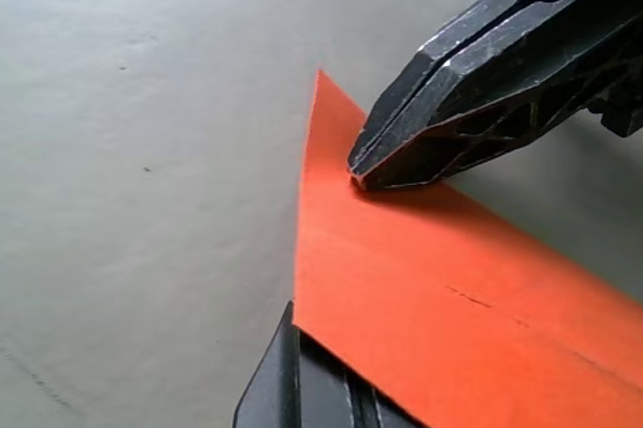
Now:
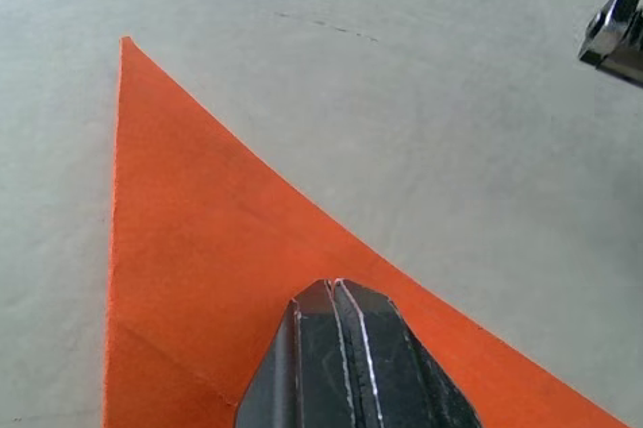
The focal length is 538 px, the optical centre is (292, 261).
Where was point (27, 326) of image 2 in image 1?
[235, 267]
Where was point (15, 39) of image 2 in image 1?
[241, 36]
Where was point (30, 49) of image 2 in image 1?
[252, 46]
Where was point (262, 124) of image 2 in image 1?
hidden
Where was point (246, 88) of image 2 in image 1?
hidden
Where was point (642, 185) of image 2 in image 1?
out of view
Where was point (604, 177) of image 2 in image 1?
out of view
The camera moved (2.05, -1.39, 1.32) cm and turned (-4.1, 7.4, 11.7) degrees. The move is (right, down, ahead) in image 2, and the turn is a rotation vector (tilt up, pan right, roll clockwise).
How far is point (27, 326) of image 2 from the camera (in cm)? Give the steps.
In image 1: (235, 267)
Lens distortion: small
Without the rotation = (235, 267) rotated by (4.1, -7.4, -11.7) degrees = (162, 247)
Disparity in x = 162 - 27 = 135 px
Pixels from centre = 162 - 292 = -130 px
Depth = (focal length * move right - pixels from centre * move ahead) / disparity = (538 * 2.05 - (-130) * 1.32) / 135 = (1102.9 - (-171.6)) / 135 = 1274.5 / 135 = 9.4 cm
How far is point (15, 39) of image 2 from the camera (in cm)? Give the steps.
In image 1: (241, 36)
Lens distortion: small
Without the rotation = (241, 36) rotated by (4.1, -7.4, -11.7) degrees = (115, 6)
Disparity in x = 115 - 15 = 100 px
Pixels from centre = 115 - 292 = -177 px
Depth = (focal length * move right - pixels from centre * move ahead) / disparity = (538 * 2.05 - (-177) * 1.32) / 100 = (1102.9 - (-233.64)) / 100 = 1336.54 / 100 = 13.4 cm
